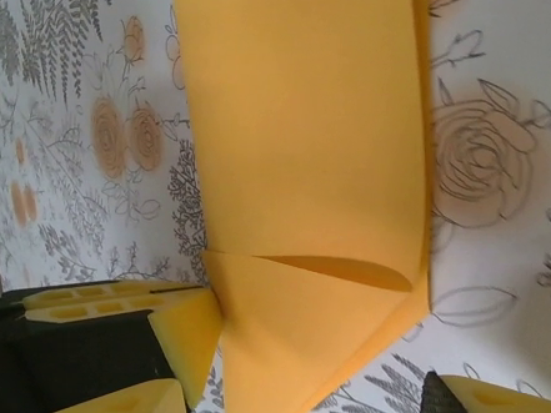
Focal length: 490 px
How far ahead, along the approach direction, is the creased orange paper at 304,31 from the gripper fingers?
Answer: 5.9 centimeters
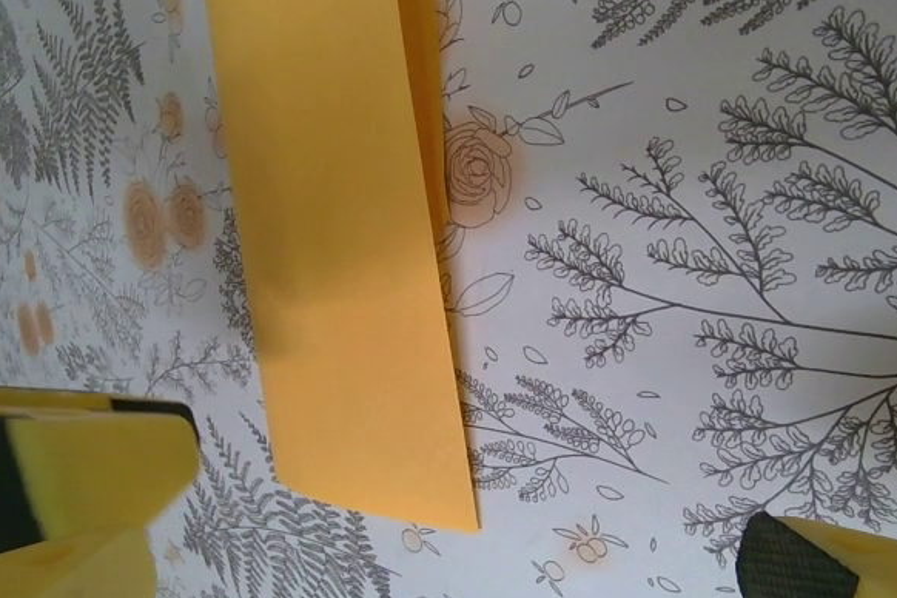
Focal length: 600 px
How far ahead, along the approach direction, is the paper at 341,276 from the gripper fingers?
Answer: 10.7 centimeters
